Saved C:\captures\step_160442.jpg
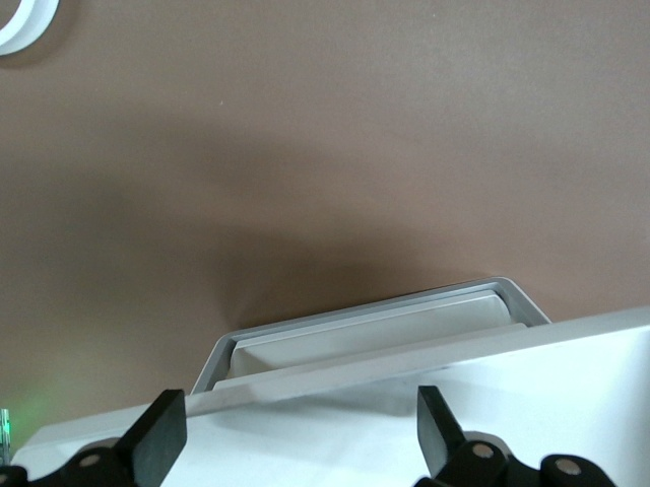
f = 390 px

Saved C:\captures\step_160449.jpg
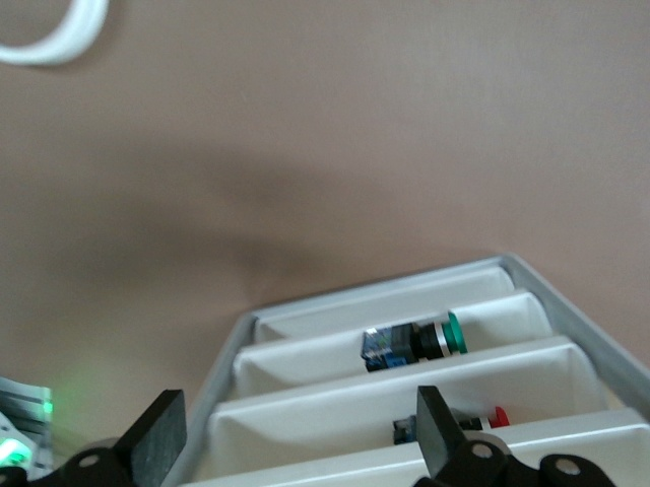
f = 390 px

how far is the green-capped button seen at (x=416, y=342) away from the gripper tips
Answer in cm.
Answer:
16.2 centimetres from the fingertips.
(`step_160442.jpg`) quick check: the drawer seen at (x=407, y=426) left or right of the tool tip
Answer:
From what I can see, right.
